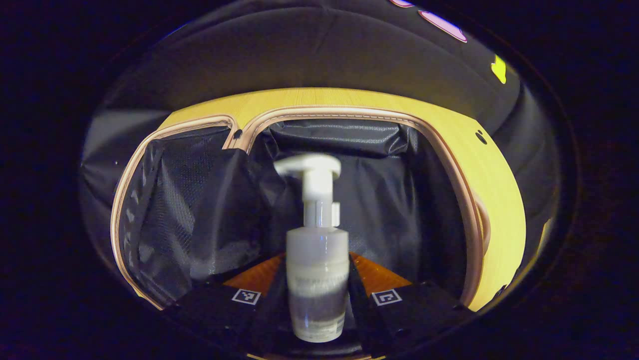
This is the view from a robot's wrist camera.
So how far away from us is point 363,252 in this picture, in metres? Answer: 0.156 metres
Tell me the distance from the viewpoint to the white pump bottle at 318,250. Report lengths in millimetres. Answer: 96 millimetres
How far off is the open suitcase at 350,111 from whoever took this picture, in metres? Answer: 0.162 metres
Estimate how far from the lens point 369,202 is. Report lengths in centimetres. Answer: 17.9 centimetres
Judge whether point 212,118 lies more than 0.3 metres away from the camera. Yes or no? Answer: No
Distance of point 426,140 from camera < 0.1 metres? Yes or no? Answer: No
